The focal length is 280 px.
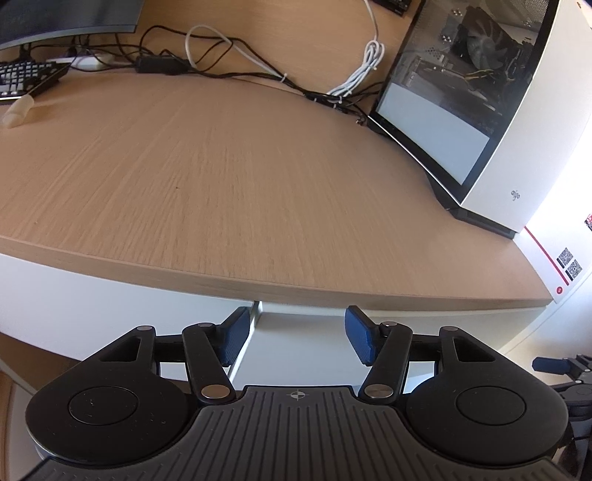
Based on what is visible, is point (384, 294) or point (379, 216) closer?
point (384, 294)

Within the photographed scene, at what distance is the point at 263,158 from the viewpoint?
0.854ft

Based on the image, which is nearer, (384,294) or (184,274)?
(184,274)

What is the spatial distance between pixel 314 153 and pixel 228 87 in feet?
0.913

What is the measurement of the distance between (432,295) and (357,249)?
0.068 metres

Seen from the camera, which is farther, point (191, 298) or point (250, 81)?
point (250, 81)

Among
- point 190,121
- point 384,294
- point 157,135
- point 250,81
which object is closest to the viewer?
point 384,294

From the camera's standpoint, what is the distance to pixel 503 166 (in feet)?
0.910

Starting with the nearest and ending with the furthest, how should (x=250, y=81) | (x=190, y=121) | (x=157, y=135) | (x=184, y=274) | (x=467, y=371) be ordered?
(x=467, y=371) → (x=184, y=274) → (x=157, y=135) → (x=190, y=121) → (x=250, y=81)

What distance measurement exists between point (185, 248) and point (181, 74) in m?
0.502

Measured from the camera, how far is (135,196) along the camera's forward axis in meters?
0.161

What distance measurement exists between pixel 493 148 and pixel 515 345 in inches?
13.05

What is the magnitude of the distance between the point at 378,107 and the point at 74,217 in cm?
60.0

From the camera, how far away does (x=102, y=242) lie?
0.411 ft

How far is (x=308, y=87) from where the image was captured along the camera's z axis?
0.582 meters

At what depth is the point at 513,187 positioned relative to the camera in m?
0.303

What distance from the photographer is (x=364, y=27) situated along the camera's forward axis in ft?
1.567

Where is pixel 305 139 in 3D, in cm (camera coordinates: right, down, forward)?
(0.8, -13.3, 34.6)

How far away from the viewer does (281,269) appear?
0.159 meters

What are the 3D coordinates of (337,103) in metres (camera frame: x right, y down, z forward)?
(0.089, -0.326, 0.594)

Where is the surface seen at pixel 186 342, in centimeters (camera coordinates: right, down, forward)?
(-3.7, 3.3, 8.2)

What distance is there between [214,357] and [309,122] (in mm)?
415

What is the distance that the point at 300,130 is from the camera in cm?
36.5
